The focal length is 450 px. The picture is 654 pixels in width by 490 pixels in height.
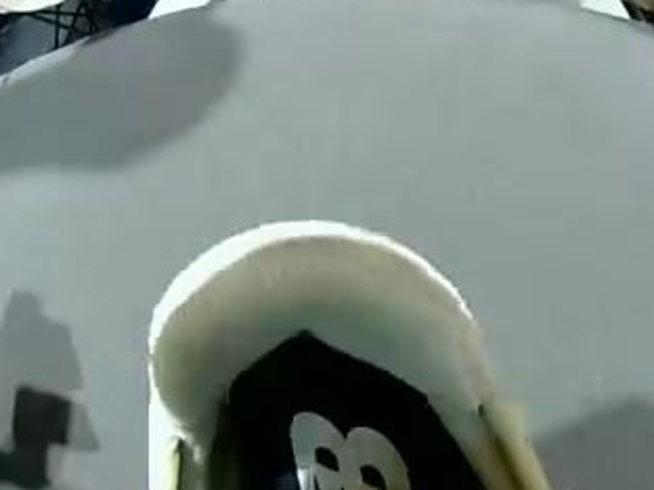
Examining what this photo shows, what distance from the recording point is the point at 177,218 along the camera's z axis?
0.204m

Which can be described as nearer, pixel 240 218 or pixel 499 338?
pixel 499 338

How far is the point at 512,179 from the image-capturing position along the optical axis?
19.1 centimetres

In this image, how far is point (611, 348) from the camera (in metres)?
0.151

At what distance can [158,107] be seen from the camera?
0.792ft

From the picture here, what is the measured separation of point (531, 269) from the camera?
171mm

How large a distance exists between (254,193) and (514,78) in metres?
0.150

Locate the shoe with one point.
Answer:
[317,283]

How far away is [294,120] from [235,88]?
0.047 metres

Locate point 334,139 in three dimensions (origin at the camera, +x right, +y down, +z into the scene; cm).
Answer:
(0.2, -5.1, 21.2)

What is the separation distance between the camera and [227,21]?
271mm

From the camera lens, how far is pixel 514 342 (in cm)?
15.8

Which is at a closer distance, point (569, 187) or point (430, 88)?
point (569, 187)

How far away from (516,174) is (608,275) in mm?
63

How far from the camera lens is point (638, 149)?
0.634 ft

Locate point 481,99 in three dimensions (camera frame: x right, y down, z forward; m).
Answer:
(0.075, -0.079, 0.215)

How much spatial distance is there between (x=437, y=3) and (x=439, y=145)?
127 mm

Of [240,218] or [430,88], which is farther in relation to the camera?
[430,88]
